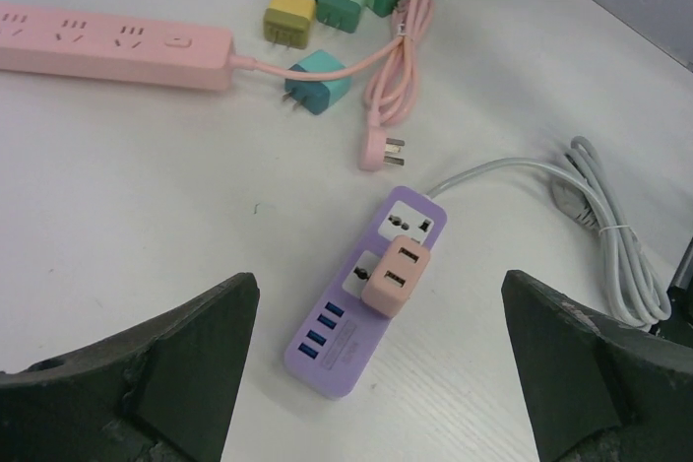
**Question:** Looking from the gripper camera, is the yellow plug @ (290,13) or the teal plug @ (316,95) the one farther from the fingertips?
a) the yellow plug b) the teal plug
**Answer:** a

**Question:** Is the pink power strip located right or left of the gripper in the camera view?
a) left b) right
**Answer:** a

